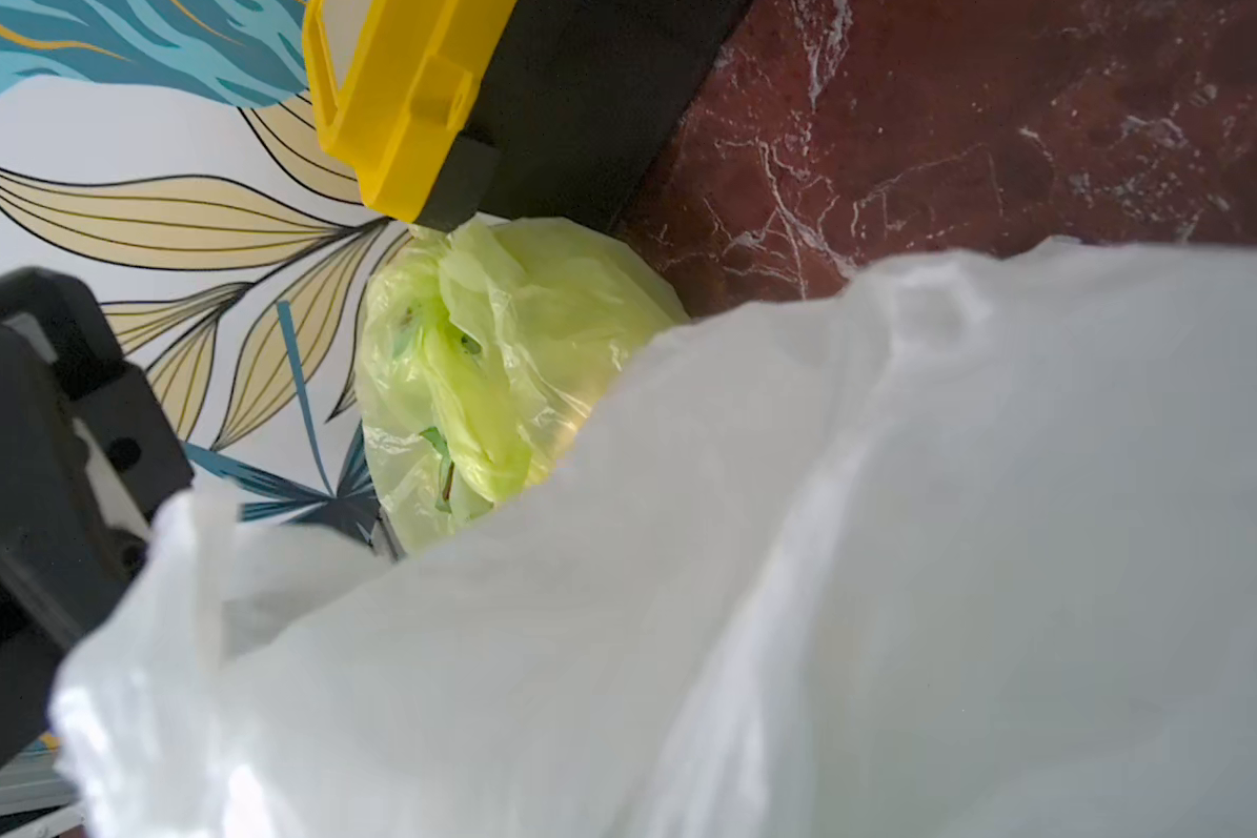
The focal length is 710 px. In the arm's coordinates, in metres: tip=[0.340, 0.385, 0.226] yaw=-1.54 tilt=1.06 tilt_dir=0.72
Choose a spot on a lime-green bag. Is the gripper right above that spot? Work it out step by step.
Lime-green bag: pixel (508, 315)
Where the gripper would land: (1107, 671)
Gap right in the picture ≈ -0.185 m
Gap up in the picture ≈ 0.136 m
Picture right, in the arm's axes = (cos(yaw), sin(yaw)) = (cos(-1.54), sin(-1.54)) = (0.031, -1.000)
Picture up, in the arm's axes = (-sin(yaw), cos(yaw)) = (1.000, 0.031)
Move = gap right * picture right + gap up * picture up = -0.185 * (0.031, -1.000) + 0.136 * (1.000, 0.031) = (0.130, 0.189) m
Target = tip + move = (0.340, 0.385) + (0.130, 0.189) = (0.470, 0.574) m
Distance to move = sqrt(0.130^2 + 0.189^2) = 0.229 m
Lined up (within 0.02 m)? 0.229 >= 0.02, so no
